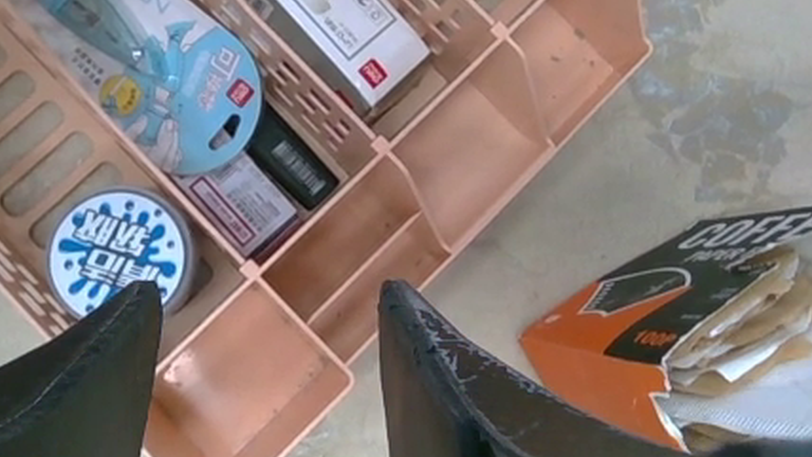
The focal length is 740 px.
> From the camera, how far is the round tin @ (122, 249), in centimetres?
about 32.7 centimetres
> How far does the camera sit from the blue-and-white dispenser, in centimetres?
about 38.7 centimetres
> Checking: how far is the white carton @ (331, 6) from my camera right now, in centimetres?
about 37.8 centimetres
